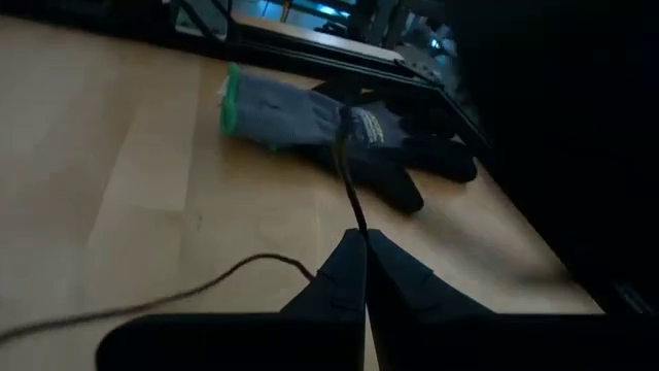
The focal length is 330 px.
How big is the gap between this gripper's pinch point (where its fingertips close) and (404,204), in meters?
0.16

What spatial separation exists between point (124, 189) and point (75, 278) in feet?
0.20

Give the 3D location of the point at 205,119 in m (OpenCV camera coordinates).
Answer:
(-0.104, -0.056, 0.275)

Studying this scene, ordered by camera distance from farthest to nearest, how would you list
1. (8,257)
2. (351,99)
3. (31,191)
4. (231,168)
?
(351,99) → (231,168) → (31,191) → (8,257)

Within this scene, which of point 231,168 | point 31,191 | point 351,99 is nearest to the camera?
point 31,191

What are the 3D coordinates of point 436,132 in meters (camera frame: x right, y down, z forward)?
(0.104, -0.055, 0.337)

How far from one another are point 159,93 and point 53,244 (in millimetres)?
160

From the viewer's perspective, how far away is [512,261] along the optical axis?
0.875 ft

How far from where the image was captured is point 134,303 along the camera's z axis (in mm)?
155

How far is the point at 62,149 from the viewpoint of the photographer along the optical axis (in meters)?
0.21

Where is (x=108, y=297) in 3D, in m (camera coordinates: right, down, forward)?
(-0.103, 0.051, 0.153)

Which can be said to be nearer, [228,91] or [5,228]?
[5,228]

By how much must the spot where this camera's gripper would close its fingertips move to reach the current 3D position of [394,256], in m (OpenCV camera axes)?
(0.005, -0.001, -0.026)

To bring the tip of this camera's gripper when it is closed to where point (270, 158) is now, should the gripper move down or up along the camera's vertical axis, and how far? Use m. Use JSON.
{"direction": "up", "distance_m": 0.041}

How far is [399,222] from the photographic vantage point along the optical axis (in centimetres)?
25.8

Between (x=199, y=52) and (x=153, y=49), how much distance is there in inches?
1.70

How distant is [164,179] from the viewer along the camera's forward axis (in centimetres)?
21.4

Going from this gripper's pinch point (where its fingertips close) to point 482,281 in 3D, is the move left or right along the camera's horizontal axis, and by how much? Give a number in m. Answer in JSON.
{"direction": "right", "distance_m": 0.097}

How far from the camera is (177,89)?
294mm

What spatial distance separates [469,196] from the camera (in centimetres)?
31.7

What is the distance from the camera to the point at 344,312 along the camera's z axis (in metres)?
0.06

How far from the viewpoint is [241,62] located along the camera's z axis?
0.37m

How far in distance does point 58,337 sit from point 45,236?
0.180 ft

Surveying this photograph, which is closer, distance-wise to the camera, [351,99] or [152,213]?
[152,213]

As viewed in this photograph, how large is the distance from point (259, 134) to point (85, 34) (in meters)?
0.21

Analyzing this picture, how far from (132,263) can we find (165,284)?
0.02 m
